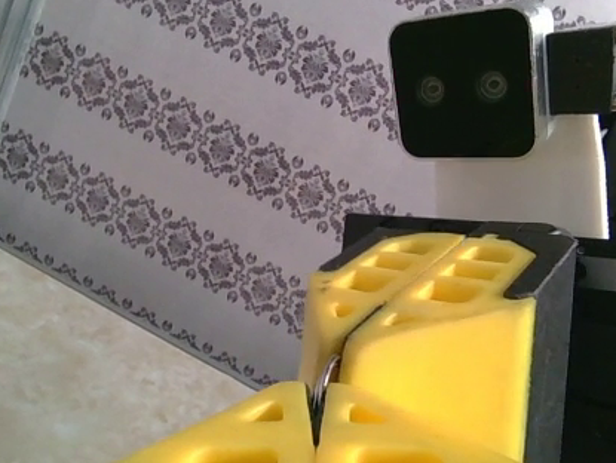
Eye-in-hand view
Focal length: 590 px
Prompt: What depth would a depth sensor at the camera report for pixel [107, 395], in millimetres?
Response: approximately 537 mm

Prompt: What is the depth separation between pixel [36, 361] and pixel [172, 169], the farther of the two, in millimetres?
Response: approximately 176 mm

Prompt: How far does pixel [189, 181] lie from the point of view of this shot, in millimetres?
Response: approximately 711 mm

Prompt: How far from pixel [107, 395] is pixel [266, 284], in millimetres?
Response: approximately 241 mm

Prompt: Estimate how far from the lens pixel [233, 20] is. Give it in millimetres.
Response: approximately 658 mm

